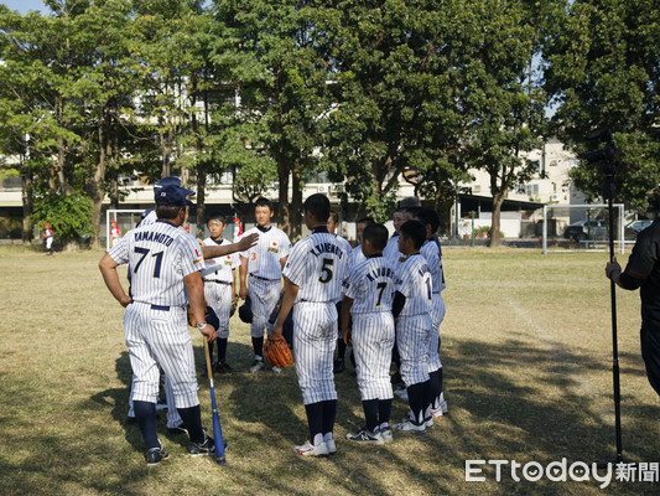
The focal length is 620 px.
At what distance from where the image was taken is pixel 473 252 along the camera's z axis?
115 feet

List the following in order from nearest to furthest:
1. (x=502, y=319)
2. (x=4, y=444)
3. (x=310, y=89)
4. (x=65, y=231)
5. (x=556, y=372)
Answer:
(x=4, y=444)
(x=556, y=372)
(x=502, y=319)
(x=310, y=89)
(x=65, y=231)

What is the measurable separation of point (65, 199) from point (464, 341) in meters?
32.7

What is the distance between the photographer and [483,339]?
34.7 ft

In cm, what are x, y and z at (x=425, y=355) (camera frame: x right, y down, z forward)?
(91, 103, 593)

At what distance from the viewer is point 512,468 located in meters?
5.01

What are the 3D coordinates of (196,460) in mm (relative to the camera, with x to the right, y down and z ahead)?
(-1126, 1788, 5181)

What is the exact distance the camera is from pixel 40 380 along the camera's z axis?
773 cm

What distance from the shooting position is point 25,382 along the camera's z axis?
300 inches

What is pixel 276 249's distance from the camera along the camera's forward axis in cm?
834

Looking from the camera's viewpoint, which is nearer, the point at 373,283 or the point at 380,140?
the point at 373,283

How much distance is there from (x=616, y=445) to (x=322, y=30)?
95.3ft

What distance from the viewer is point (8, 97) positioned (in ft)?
117

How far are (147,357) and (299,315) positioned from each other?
1.30 m

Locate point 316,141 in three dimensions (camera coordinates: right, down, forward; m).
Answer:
(-0.70, -5.39, 31.41)

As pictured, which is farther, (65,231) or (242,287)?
(65,231)

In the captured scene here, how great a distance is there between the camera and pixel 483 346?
9.97 metres

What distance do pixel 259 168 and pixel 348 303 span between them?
27.2 meters

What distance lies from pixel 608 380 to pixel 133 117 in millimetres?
35658

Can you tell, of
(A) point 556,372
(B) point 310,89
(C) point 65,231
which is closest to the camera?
(A) point 556,372

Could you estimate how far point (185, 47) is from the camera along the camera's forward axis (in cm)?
3455

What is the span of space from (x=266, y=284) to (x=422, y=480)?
412cm

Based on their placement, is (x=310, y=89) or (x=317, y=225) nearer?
(x=317, y=225)
